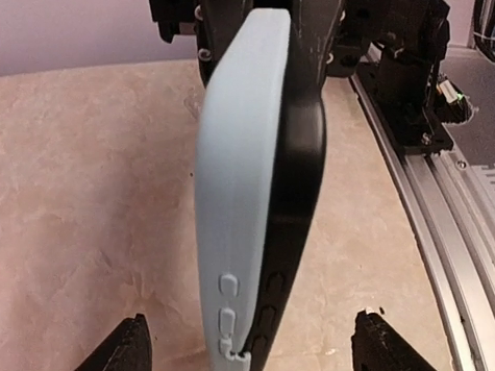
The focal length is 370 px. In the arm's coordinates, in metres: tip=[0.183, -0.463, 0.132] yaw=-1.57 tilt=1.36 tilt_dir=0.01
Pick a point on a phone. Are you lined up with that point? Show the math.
Phone: at (299, 173)
Spot straight below the gripper: (250, 334)
Gap right in the picture ≈ 0.009 m
Gap up in the picture ≈ -0.005 m (measured parallel to the ground, though from here the point appears above the landing spot)
Picture right, in the arm's axes = (cos(yaw), sin(yaw)) = (cos(-1.57), sin(-1.57)) = (0.001, -1.000)
Picture up, in the arm's axes = (-sin(yaw), cos(yaw)) = (1.000, 0.001)
Move = gap right × picture right + gap up × picture up = 0.009 × (0.001, -1.000) + (-0.005) × (1.000, 0.001) = (-0.005, -0.009) m
Goal = tip + move = (0.183, -0.463) + (-0.005, -0.009) = (0.178, -0.472) m
Distance to move = √((-0.005)² + (-0.009)²) = 0.010 m
Lined up (within 0.02 m)? 0.010 < 0.02, so yes
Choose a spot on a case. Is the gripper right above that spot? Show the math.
Case: at (243, 195)
Spot straight below the gripper: (250, 334)
Gap right in the picture ≈ 0.001 m
Gap up in the picture ≈ -0.007 m (measured parallel to the ground, though from here the point appears above the landing spot)
Picture right, in the arm's axes = (cos(yaw), sin(yaw)) = (cos(-1.57), sin(-1.57)) = (0.001, -1.000)
Picture up, in the arm's axes = (-sin(yaw), cos(yaw)) = (1.000, 0.001)
Move = gap right × picture right + gap up × picture up = 0.001 × (0.001, -1.000) + (-0.007) × (1.000, 0.001) = (-0.007, -0.001) m
Goal = tip + move = (0.183, -0.463) + (-0.007, -0.001) = (0.176, -0.464) m
Distance to move = √((-0.007)² + (-0.001)²) = 0.007 m
Lined up (within 0.02 m)? 0.007 < 0.02, so yes
